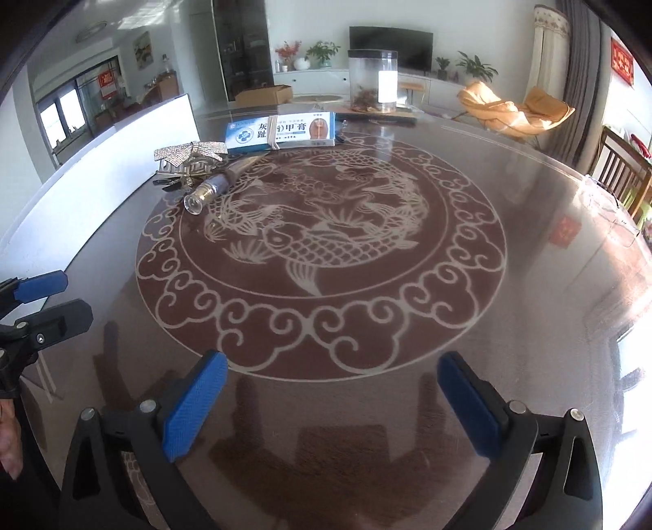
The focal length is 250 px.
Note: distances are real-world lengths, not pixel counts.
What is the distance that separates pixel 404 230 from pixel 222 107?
12.084ft

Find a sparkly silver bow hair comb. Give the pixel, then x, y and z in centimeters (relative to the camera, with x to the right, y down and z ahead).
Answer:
(192, 155), at (-14.7, -13.3, 21.3)

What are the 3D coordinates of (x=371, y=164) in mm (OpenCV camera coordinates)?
(43, -125, 248)

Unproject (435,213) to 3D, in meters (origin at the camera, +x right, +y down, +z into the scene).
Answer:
(0.089, -0.057, 0.194)

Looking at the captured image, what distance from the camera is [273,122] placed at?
0.854 feet

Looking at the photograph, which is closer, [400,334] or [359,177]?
[400,334]

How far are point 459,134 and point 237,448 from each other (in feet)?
1.579

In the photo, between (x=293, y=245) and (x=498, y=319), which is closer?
(x=498, y=319)

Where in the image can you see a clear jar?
(373, 82)

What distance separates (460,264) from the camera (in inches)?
6.28

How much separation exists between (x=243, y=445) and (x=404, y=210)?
198 millimetres

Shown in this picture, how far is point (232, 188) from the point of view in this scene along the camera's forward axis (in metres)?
0.233

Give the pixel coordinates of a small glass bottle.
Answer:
(208, 193)

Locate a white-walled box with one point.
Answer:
(122, 143)

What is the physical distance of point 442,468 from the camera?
0.086 m

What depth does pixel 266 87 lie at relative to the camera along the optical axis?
2079mm

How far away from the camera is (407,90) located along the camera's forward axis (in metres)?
1.854

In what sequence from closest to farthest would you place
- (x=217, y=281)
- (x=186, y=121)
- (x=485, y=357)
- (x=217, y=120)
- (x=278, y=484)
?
(x=278, y=484), (x=485, y=357), (x=217, y=281), (x=186, y=121), (x=217, y=120)

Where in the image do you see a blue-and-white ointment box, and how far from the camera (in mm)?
(282, 131), 261 mm

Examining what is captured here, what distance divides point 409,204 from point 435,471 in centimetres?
19.6

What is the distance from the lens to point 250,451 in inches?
3.77

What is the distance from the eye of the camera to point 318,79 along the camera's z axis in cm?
212.5
